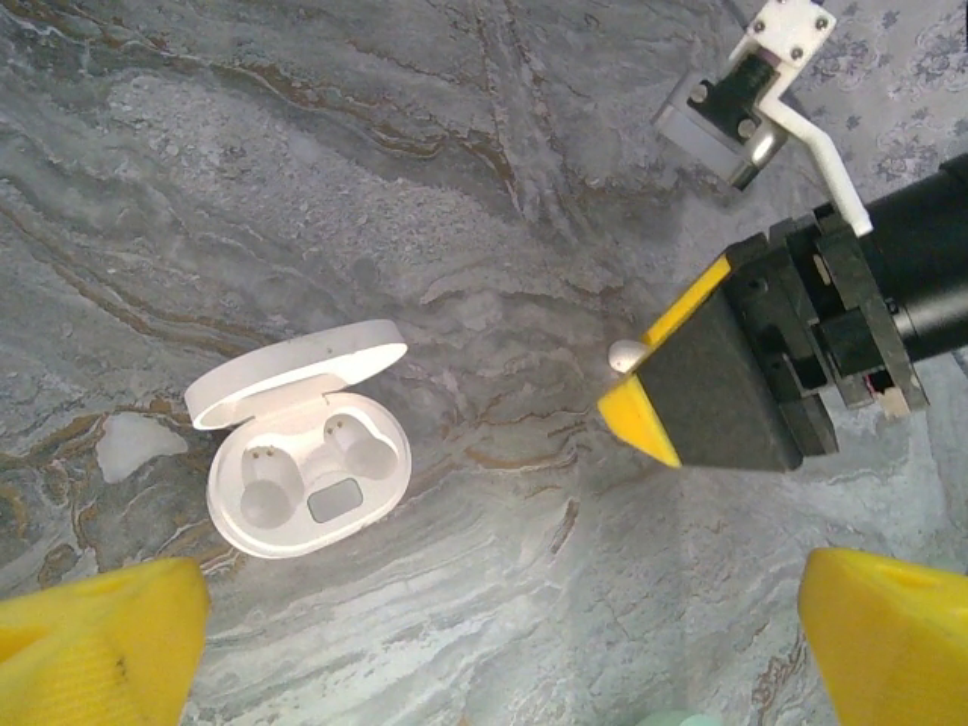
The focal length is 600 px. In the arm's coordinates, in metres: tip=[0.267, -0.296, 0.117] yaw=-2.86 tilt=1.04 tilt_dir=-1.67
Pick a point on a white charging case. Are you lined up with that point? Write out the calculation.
White charging case: pixel (310, 456)
Spot straight below the gripper: (312, 625)
Gap right in the image ≈ -0.012 m
Gap up in the image ≈ 0.043 m
Image right, in the arm's axes = (cos(yaw), sin(yaw)) = (cos(-2.86), sin(-2.86)) = (-0.961, -0.278)
Image up, in the arm's axes = (-sin(yaw), cos(yaw)) = (0.278, -0.961)
Move = gap right × image right + gap up × image up = -0.012 × (-0.961, -0.278) + 0.043 × (0.278, -0.961) = (0.023, -0.038) m
Goal = tip + move = (0.267, -0.296) + (0.023, -0.038) = (0.290, -0.334) m
Distance to move = √(0.023² + (-0.038)²) = 0.044 m
Lined up (within 0.02 m)? 0.044 ≥ 0.02, so no
